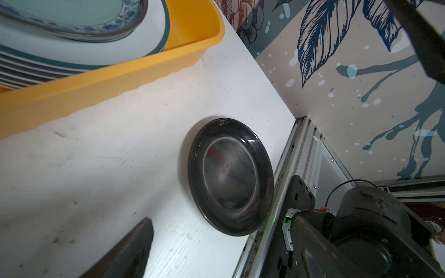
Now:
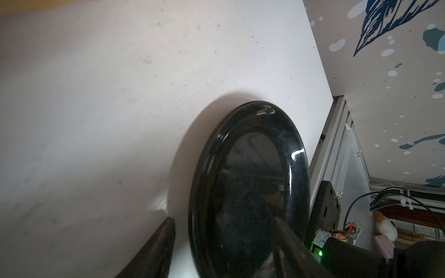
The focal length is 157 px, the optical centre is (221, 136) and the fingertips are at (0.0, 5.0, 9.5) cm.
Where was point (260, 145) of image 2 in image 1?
[226, 142]
